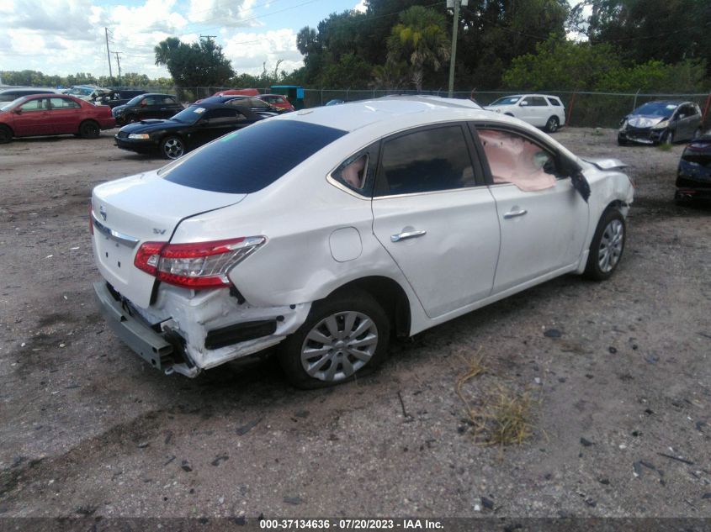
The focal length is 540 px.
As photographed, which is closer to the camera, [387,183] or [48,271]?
[387,183]

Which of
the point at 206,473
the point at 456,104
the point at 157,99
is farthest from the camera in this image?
the point at 157,99

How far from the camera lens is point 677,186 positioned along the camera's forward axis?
774 centimetres

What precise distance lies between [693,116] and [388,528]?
66.7 ft

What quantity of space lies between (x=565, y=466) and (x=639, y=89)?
29.6 m

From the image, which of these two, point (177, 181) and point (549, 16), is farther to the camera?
point (549, 16)

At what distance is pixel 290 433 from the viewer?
2.96 m

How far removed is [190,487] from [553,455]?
72.0 inches

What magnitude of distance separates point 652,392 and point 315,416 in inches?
82.0

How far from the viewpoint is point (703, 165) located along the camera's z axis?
23.7 ft

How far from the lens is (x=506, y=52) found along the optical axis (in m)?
41.7

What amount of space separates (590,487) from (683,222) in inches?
235

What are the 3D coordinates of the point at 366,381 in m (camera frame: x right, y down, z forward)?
(0.07, 0.74, 3.46)

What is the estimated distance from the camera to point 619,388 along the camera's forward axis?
3.36 meters

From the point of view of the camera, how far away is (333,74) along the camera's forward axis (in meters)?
44.3

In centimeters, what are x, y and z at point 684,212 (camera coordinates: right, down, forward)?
(481, -79, 784)

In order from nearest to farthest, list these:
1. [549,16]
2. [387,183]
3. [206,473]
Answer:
[206,473], [387,183], [549,16]

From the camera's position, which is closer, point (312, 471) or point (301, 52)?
point (312, 471)

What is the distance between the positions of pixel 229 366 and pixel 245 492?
2.18 feet

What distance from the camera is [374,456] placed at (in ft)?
9.11

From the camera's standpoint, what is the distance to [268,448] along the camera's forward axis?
2.84 m

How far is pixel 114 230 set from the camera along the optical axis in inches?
122

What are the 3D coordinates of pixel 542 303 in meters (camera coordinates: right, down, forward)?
(1.61, 0.33, 4.61)
